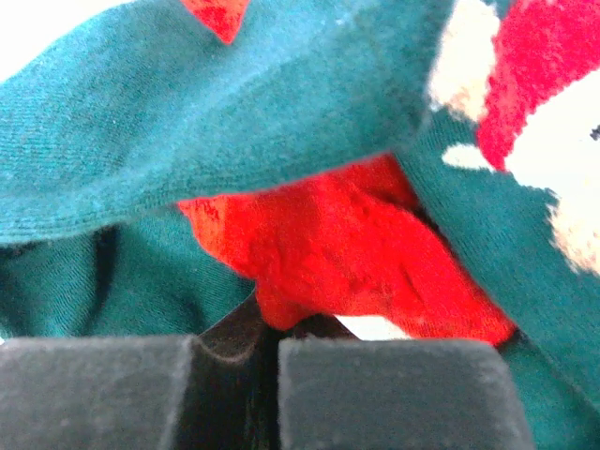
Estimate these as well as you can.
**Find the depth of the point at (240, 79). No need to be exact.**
8 cm

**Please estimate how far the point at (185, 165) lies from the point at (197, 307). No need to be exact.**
6 cm

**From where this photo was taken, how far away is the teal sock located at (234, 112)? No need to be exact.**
8 cm

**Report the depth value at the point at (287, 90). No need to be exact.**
8 cm

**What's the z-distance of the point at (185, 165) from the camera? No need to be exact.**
8 cm

